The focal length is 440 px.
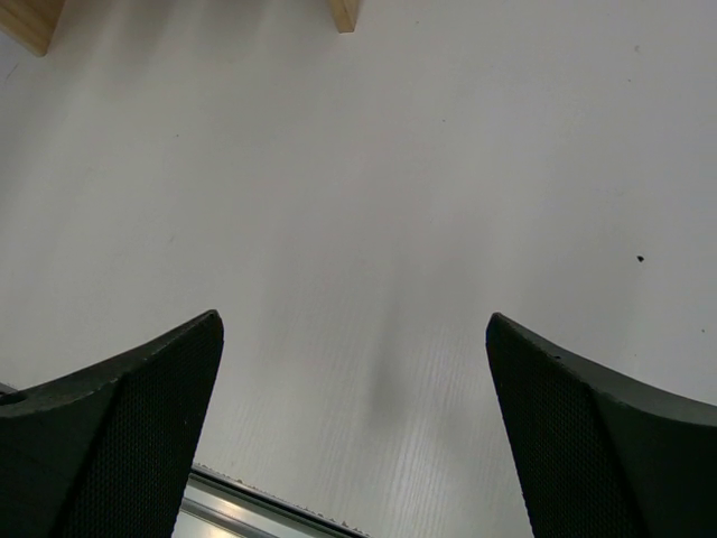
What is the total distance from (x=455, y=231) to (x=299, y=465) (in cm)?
20.6

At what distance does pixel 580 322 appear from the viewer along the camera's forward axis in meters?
0.29

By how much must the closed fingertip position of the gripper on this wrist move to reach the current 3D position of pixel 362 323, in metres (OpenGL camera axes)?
(0.004, -0.023, -0.180)

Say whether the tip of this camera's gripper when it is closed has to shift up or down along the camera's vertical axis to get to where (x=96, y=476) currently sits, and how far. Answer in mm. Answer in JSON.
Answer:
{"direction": "down", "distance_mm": 20}

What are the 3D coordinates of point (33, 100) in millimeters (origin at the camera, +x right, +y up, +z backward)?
(-373, 192, -494)

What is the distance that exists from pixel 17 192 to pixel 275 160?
30.0 centimetres

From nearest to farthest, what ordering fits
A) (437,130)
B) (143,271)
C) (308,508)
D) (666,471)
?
(666,471)
(308,508)
(437,130)
(143,271)

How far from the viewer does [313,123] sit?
1.267ft

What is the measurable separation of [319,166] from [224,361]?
0.18 meters

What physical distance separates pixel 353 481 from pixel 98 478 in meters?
0.25

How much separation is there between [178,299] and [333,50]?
0.863 ft

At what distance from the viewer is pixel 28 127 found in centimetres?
48.5

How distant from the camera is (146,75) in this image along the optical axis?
0.46m

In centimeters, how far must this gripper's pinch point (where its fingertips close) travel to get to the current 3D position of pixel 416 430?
18.3

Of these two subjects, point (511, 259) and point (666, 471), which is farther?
point (511, 259)

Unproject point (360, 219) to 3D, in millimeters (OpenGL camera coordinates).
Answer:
(0, 39, -351)

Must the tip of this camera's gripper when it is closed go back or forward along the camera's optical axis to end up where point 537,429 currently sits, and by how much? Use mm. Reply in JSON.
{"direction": "back", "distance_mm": 44}

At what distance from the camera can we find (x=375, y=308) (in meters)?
0.33

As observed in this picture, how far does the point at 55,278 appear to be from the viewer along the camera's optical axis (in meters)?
0.42

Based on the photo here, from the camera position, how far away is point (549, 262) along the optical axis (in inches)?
12.05

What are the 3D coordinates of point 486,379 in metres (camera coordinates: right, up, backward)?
(0.086, -0.075, -0.298)

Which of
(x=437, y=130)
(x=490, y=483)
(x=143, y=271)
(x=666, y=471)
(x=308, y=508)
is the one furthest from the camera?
(x=143, y=271)

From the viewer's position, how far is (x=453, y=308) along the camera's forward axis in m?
0.32

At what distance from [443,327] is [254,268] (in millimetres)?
161

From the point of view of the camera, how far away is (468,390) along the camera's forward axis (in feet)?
0.98

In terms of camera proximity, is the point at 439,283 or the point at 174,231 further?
the point at 174,231

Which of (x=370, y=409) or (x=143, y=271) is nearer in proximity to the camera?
(x=370, y=409)
